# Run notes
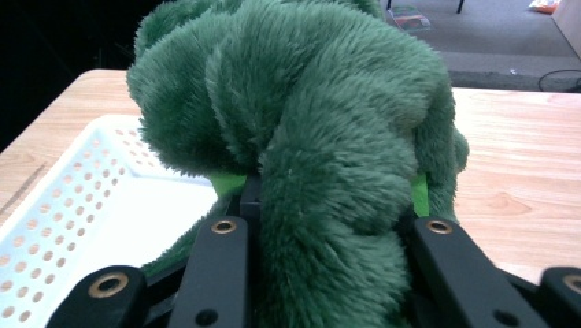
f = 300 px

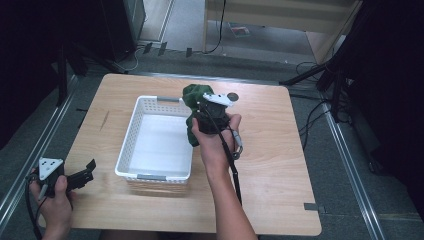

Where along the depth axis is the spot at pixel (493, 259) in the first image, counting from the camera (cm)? 26.3
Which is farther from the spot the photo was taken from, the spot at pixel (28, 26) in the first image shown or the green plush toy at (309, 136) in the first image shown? spot at pixel (28, 26) in the first image shown
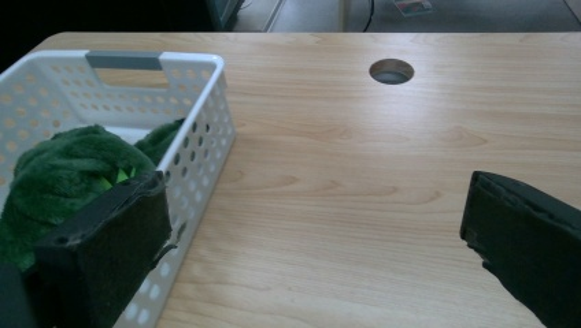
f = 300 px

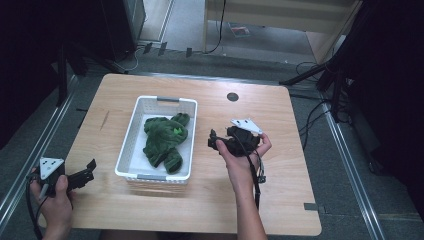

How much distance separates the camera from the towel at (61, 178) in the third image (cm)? 20.6
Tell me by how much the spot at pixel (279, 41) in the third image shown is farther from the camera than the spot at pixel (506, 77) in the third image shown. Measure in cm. 9.1
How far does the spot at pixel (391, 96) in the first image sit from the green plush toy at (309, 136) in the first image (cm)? 2.2
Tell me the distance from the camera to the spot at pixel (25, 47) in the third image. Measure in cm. 104.5
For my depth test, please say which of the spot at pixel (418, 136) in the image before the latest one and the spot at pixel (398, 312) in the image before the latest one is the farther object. spot at pixel (418, 136) in the image before the latest one
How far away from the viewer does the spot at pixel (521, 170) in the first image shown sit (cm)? 31.8
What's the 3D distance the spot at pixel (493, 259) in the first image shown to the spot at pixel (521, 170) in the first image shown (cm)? 11.7
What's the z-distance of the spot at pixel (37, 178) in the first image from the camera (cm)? 36.1
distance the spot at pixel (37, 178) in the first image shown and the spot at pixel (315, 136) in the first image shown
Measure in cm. 42.8
